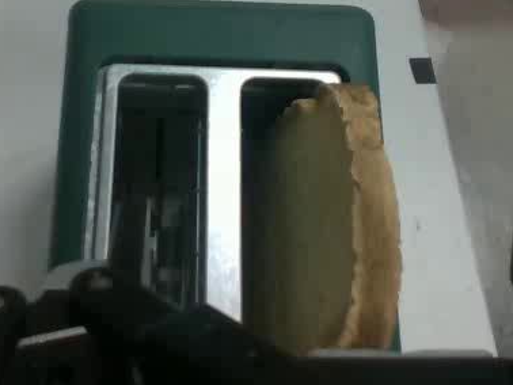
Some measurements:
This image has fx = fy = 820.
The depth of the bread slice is 0.268 m.
